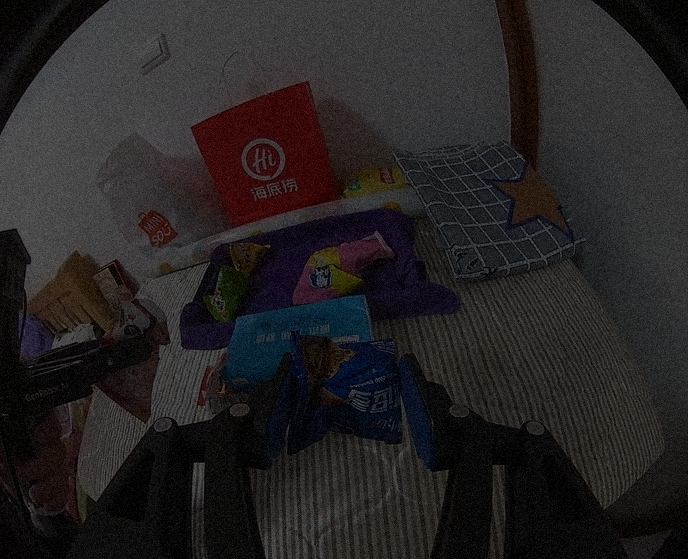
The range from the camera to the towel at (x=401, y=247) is 13.9 inches.
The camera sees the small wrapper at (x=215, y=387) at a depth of 9.1 inches.
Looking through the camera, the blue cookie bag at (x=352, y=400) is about 4.1 inches away.
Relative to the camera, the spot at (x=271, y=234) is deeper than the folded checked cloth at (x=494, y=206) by 2.9 inches.
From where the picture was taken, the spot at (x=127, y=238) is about 18.4 inches away.
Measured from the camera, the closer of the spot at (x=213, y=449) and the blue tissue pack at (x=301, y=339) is the spot at (x=213, y=449).
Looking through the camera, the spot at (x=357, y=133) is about 19.7 inches away.
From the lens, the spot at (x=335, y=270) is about 12.6 inches away.
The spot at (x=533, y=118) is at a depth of 15.7 inches.
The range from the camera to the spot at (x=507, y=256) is 12.5 inches.
